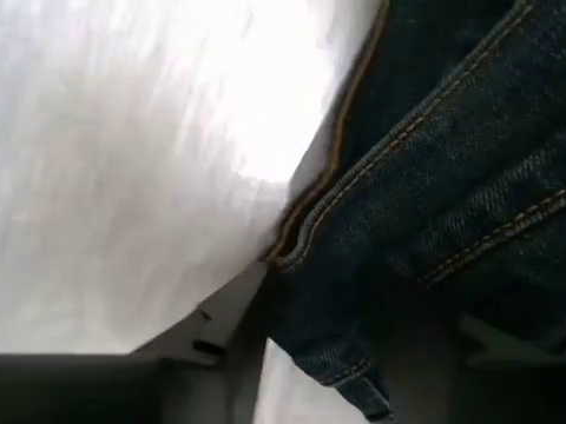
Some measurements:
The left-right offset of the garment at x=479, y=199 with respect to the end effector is 1.6 in to the right.
